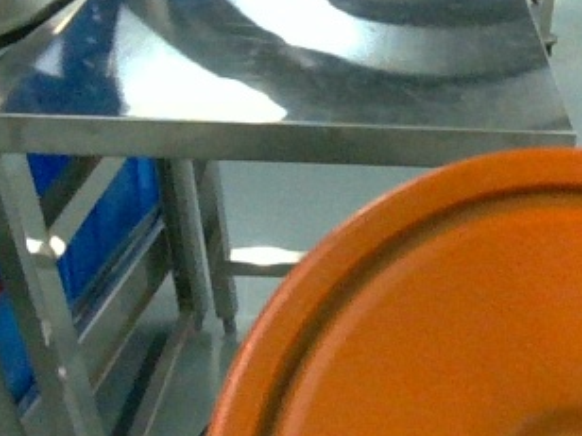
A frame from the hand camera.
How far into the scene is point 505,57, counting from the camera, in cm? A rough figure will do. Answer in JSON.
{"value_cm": 75}
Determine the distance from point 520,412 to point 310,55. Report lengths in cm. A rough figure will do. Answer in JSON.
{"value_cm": 71}
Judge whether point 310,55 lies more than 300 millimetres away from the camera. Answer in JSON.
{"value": true}
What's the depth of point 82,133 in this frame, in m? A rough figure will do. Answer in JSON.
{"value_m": 0.67}
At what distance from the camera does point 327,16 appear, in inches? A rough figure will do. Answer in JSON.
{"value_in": 35}
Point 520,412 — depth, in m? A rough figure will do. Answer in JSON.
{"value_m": 0.09}
